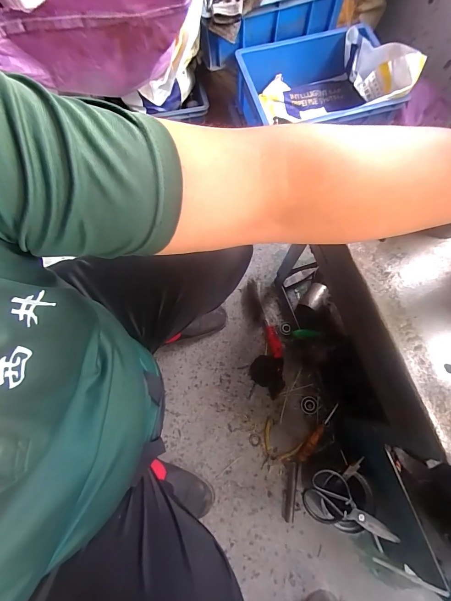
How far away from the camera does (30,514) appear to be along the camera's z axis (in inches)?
9.56

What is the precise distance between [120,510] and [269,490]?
486mm

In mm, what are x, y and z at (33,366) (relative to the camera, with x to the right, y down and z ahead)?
(-154, 53, 247)

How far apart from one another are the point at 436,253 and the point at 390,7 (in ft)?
3.594

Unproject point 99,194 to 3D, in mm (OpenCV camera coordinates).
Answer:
(-81, -69, 199)

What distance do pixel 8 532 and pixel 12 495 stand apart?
0.023 meters

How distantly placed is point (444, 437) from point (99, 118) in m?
0.549

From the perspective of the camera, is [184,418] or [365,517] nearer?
[365,517]

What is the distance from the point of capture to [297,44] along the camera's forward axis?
84.9cm

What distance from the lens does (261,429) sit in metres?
0.839

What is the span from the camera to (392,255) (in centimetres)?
50.6

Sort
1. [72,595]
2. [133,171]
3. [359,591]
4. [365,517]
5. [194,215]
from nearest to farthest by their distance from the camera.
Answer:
[133,171] < [194,215] < [72,595] < [365,517] < [359,591]

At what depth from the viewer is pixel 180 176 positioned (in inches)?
8.21

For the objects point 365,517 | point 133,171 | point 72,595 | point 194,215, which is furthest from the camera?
point 365,517

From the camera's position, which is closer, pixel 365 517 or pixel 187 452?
pixel 365 517

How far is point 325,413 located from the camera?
83.1 centimetres

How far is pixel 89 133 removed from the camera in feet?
0.616

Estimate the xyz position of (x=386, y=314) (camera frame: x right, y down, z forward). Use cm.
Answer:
(25.2, 2.3, 48.1)

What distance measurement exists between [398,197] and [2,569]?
39.3 cm

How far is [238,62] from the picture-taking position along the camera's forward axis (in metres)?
0.849

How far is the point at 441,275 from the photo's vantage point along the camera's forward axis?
501 mm

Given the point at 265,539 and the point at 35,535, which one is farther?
the point at 265,539

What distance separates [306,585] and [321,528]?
5.06 inches
